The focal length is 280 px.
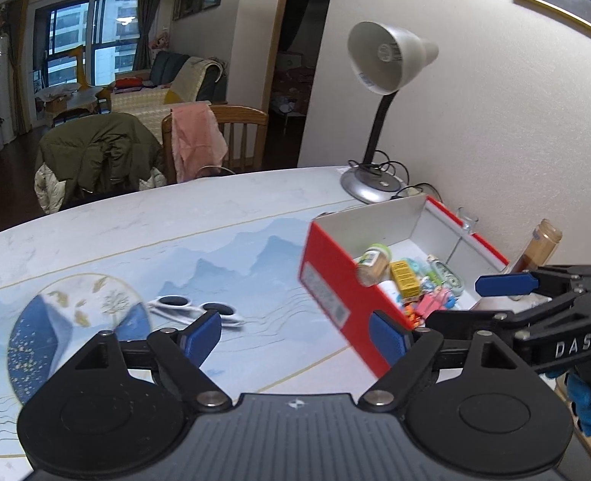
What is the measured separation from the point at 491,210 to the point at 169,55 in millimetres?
3593

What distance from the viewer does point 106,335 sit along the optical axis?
8.4 centimetres

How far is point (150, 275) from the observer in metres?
0.39

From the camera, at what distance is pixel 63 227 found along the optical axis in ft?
1.39

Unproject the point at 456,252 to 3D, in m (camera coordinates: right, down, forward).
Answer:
(0.298, 0.021, 0.470)

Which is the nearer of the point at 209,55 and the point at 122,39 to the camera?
the point at 209,55

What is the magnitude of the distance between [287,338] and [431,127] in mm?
725

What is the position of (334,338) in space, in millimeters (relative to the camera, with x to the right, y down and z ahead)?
(51, 129, 360)

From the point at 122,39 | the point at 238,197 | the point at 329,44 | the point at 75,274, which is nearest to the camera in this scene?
the point at 75,274

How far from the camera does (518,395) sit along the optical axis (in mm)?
47

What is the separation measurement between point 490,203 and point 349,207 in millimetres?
408

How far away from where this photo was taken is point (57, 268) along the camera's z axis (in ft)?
1.14

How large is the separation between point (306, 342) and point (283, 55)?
16.478 feet

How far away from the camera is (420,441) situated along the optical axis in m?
0.04

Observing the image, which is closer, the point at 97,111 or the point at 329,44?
the point at 329,44

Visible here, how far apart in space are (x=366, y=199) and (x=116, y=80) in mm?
3687

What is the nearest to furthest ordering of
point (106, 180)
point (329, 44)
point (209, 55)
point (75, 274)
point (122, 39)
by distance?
1. point (75, 274)
2. point (329, 44)
3. point (106, 180)
4. point (209, 55)
5. point (122, 39)

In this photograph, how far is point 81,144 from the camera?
0.88 m

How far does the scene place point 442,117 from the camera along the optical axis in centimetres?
69.0

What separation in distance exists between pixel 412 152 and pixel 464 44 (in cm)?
39.3

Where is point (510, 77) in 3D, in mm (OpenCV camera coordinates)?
(540, -416, 474)

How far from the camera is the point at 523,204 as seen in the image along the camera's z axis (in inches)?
21.75

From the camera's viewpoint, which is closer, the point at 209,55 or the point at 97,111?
the point at 209,55
